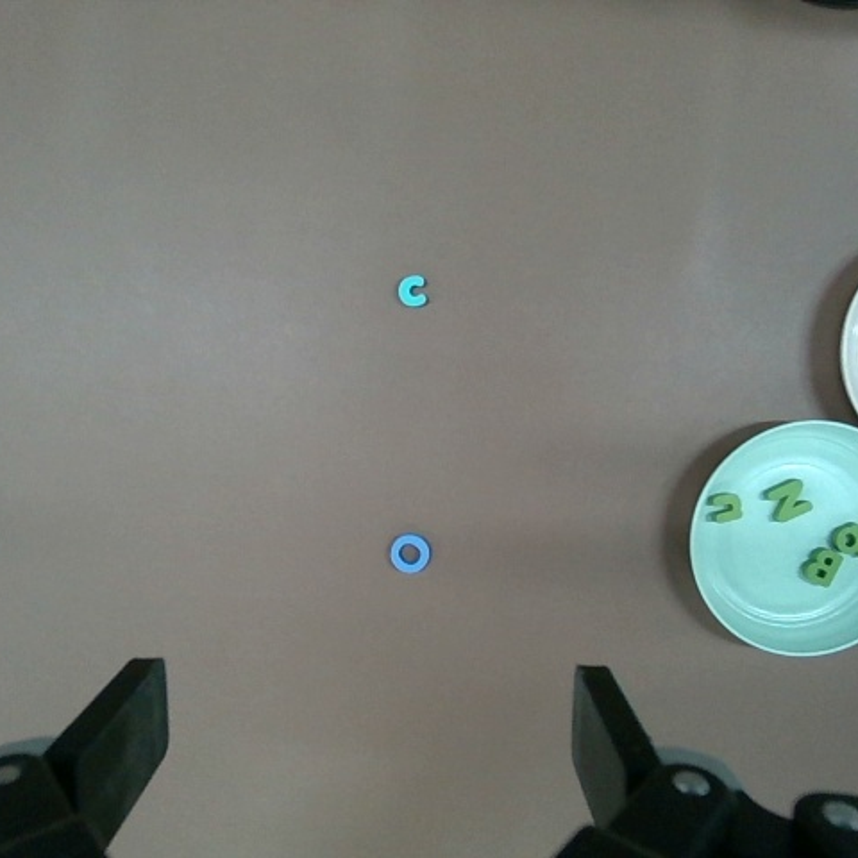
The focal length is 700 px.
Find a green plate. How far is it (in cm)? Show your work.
Location: (808, 522)
Edges: (808, 422), (808, 655)
Span in pixels = 655 - 422 = 233 px
Real span ≈ 19.7 cm
Distance = focal length * real span / span in pixels = 700 * 19.7 / 233 = 59.2 cm
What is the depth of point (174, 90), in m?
0.56
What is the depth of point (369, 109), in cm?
56.0
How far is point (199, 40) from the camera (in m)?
0.55
